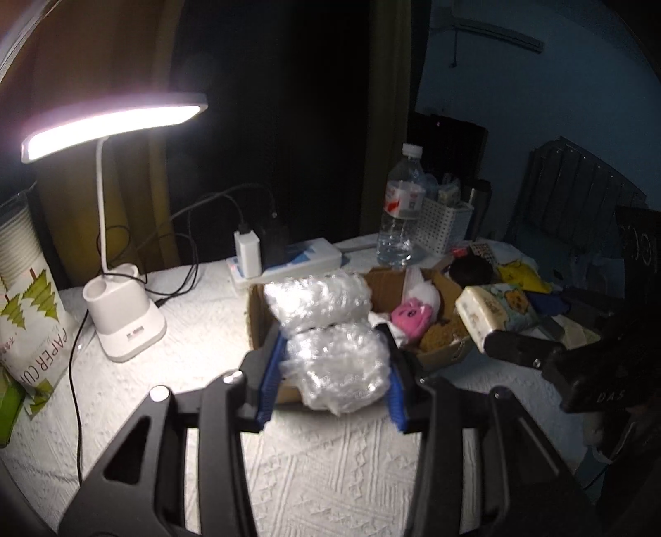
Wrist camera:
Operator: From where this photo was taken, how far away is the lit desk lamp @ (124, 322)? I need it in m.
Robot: 0.249 meters
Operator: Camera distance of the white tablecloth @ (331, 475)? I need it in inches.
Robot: 6.6 inches
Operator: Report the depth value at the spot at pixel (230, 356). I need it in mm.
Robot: 269 millimeters
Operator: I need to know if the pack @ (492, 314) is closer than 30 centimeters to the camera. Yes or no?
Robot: yes
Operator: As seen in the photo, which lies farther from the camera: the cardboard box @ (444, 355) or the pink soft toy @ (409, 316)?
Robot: the pink soft toy
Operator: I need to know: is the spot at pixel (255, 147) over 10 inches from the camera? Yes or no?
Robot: yes
